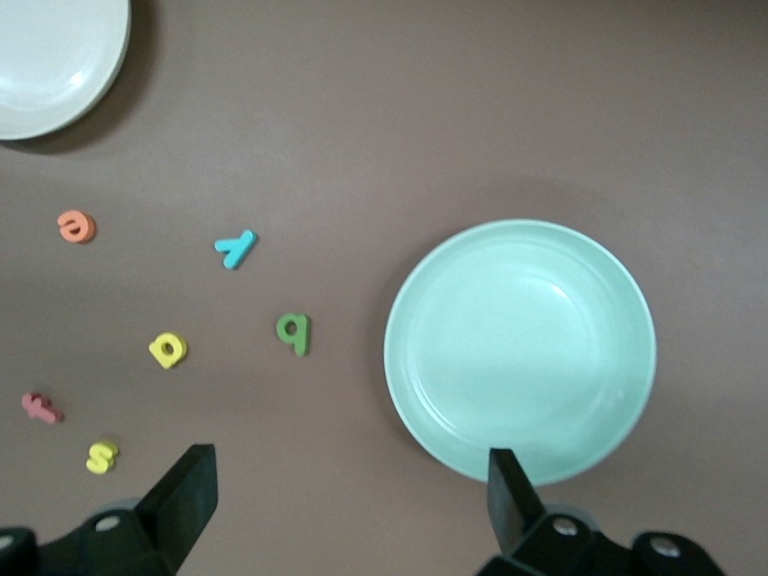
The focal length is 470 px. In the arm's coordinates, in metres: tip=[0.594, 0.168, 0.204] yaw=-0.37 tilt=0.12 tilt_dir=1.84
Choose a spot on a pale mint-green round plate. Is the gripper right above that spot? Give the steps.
Pale mint-green round plate: at (521, 341)
Going straight down, the gripper lands at: (388, 363)
Gap right in the picture ≈ 0.103 m
Gap up in the picture ≈ 0.014 m
Picture right, in the arm's axes = (cos(yaw), sin(yaw)) = (cos(-0.37), sin(-0.37)) = (0.932, -0.362)
Picture up, in the arm's axes = (-sin(yaw), cos(yaw)) = (0.362, 0.932)
Move = gap right × picture right + gap up × picture up = 0.103 × (0.932, -0.362) + 0.014 × (0.362, 0.932) = (0.101, -0.024) m
Target = tip + move = (0.594, 0.168) + (0.101, -0.024) = (0.695, 0.144) m
Length of the move = √(0.101² + (-0.024)²) = 0.104 m
Lined up (within 0.02 m)? 0.104 ≥ 0.02, so no
